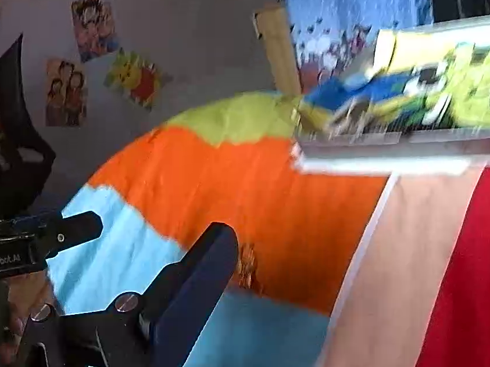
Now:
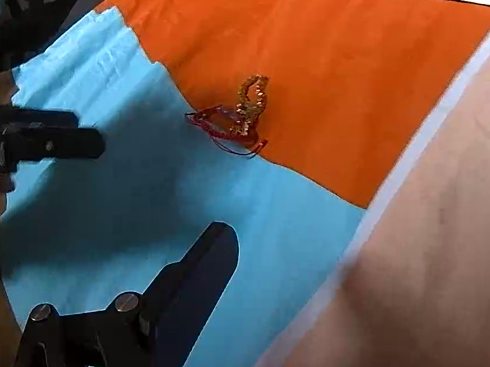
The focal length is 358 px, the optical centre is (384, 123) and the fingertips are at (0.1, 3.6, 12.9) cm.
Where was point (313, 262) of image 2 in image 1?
[304, 354]
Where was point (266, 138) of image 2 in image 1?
[263, 284]
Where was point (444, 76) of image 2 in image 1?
[357, 234]
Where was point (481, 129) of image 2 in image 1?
[381, 263]
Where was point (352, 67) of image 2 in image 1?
[303, 235]
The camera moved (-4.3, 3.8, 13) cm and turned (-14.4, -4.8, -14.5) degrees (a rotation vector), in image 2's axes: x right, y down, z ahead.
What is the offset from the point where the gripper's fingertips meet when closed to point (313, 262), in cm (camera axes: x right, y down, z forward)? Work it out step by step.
In image 1: (304, 354)
Lens distortion: too large to triangulate
Estimated depth ≈ 14.4 cm
Right of the camera ≈ -3.1 cm
Down from the camera ≈ 6.0 cm
From the fingertips = (right, down, depth) - fingertips = (-3.1, 6.0, 14.4) - (0.1, 3.6, 12.9) = (-3.2, 2.4, 1.5) cm
Between the fingers? no
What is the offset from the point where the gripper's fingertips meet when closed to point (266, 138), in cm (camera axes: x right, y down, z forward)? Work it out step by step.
In image 1: (263, 284)
Lens distortion: too large to triangulate
Estimated depth ≈ 21.2 cm
Right of the camera ≈ -7.3 cm
Down from the camera ≈ 0.9 cm
From the fingertips = (right, down, depth) - fingertips = (-7.3, 0.9, 21.2) - (0.1, 3.6, 12.9) = (-7.4, -2.7, 8.3) cm
Between the fingers? no
